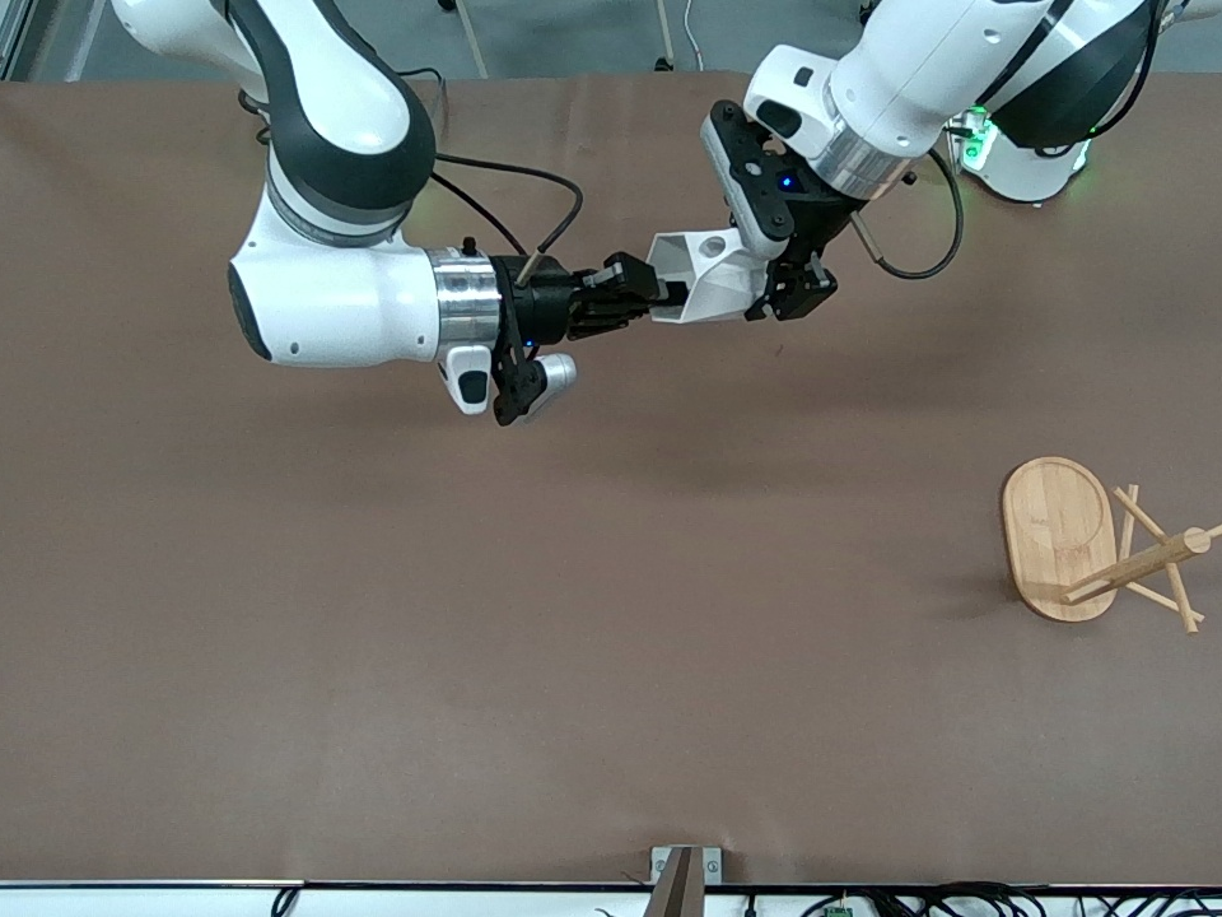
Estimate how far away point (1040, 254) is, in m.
1.250
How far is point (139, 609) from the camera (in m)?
1.089
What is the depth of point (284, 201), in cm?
56.5
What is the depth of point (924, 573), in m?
1.082
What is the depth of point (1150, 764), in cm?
99.5
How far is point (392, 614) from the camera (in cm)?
108.1
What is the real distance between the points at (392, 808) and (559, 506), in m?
0.420
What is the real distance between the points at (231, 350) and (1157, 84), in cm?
152.1
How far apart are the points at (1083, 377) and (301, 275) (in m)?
1.032
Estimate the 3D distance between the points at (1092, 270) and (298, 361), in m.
1.121
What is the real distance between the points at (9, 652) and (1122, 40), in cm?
136.5
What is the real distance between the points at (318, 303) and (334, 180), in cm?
9.3
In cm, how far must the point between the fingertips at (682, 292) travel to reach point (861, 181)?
21.8
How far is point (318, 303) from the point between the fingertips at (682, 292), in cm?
32.1
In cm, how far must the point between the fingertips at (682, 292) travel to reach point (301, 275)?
33.0
